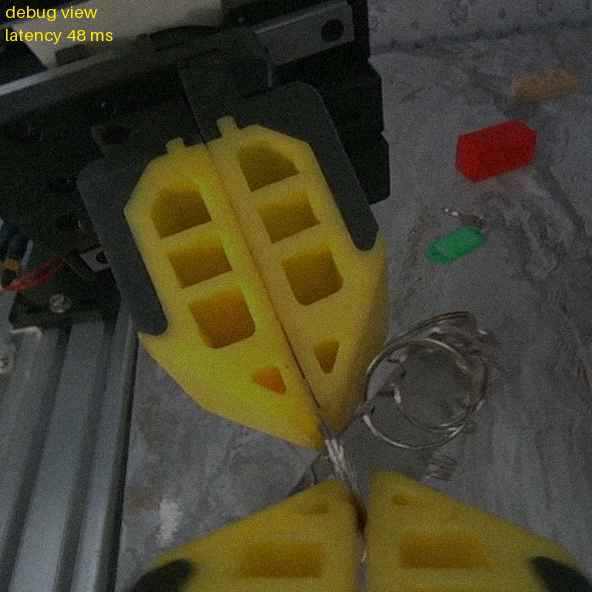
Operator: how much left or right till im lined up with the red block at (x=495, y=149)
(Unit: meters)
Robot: Right 0.112 metres
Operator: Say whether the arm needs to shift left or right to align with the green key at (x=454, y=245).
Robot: Right
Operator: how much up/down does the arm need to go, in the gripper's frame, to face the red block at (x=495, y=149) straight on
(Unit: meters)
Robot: Up 0.007 metres
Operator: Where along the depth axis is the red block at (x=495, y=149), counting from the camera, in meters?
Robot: 0.419 metres
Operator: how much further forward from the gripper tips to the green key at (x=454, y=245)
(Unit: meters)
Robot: 0.291 metres
